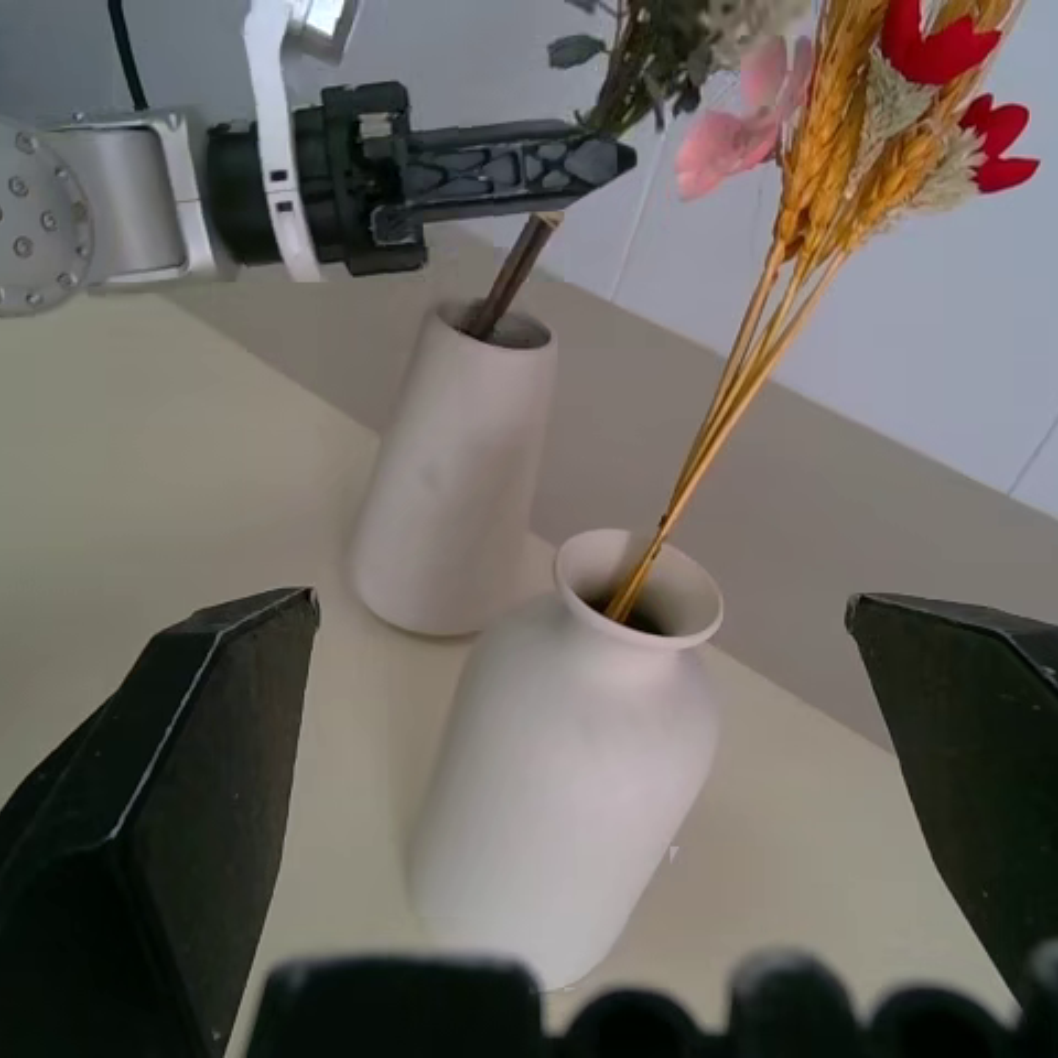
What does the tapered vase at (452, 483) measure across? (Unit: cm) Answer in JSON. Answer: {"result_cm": 6.9}
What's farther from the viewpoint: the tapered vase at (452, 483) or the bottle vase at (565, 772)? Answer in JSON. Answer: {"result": "tapered vase"}
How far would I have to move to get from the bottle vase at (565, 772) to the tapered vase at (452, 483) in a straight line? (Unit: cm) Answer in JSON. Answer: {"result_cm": 15.6}
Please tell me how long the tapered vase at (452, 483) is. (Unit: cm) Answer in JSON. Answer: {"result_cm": 14.7}
